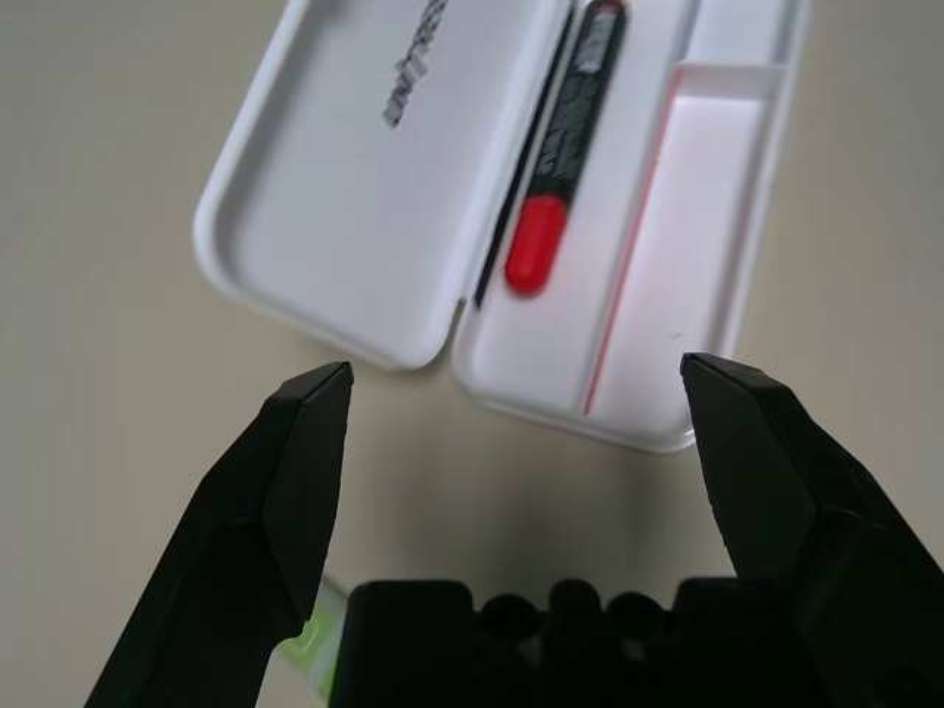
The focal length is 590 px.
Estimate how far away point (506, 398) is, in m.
0.201
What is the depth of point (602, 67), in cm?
21.8
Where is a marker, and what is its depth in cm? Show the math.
Location: (565, 146)
Opposite edges: (544, 139), (588, 153)
Size in the image = √((588 − 544)² + (153 − 139)²) = 46 px
Real size ≈ 1.7 cm
Distance from the camera = focal length × real size / size in the image = 590 × 1.7 / 46 = 21.8 cm
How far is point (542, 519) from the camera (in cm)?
18.6
